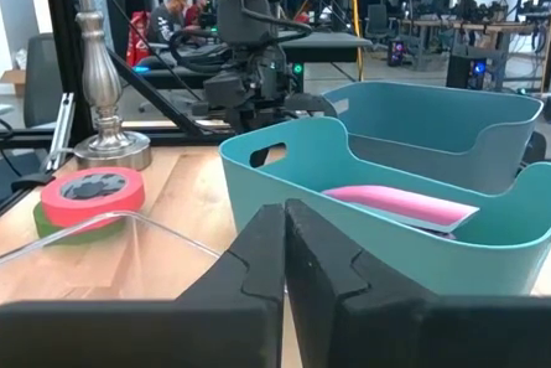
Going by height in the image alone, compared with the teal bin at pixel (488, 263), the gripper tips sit higher.
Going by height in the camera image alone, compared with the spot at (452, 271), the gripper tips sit higher.
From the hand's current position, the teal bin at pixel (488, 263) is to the right.
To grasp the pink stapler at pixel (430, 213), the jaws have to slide right.
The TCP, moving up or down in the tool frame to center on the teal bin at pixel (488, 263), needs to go 7.9 centimeters down.
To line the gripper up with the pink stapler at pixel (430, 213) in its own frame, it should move 15.1 centimeters right and 12.2 centimeters down.
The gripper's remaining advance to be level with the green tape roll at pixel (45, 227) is 29.9 centimeters.
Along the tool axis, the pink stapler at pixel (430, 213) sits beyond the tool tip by 21.3 centimeters.
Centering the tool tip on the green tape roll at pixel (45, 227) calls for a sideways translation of 24.1 centimeters left.
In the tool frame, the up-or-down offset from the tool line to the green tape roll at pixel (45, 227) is 19.0 centimeters down.
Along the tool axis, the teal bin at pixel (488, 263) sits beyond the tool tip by 8.5 centimeters.
